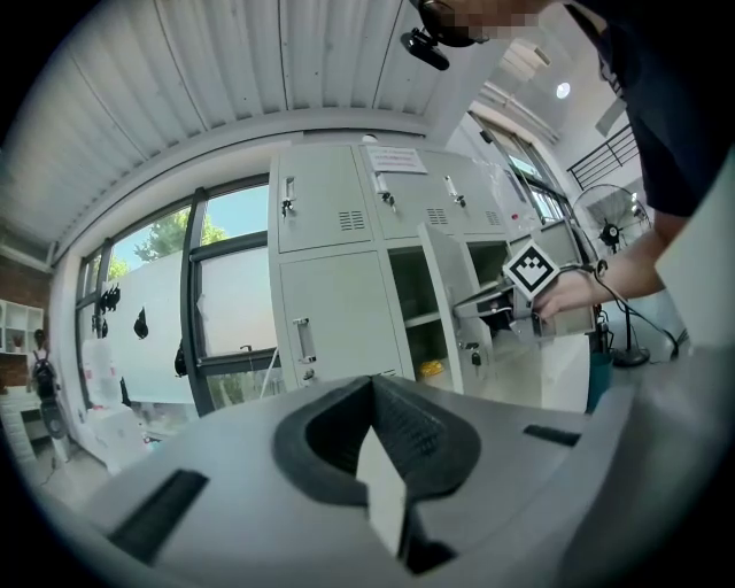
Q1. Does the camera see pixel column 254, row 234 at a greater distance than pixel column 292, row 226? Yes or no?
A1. yes

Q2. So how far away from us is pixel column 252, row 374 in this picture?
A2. roughly 0.991 metres

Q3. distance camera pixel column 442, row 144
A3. roughly 1.307 metres

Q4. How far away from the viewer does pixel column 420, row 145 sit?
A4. roughly 1.230 metres

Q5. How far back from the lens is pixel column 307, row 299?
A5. roughly 0.411 metres

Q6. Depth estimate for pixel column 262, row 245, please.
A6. roughly 1.132 metres

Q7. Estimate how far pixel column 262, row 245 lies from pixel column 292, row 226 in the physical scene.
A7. roughly 0.912 metres

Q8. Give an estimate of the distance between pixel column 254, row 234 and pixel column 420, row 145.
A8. roughly 1.581 metres

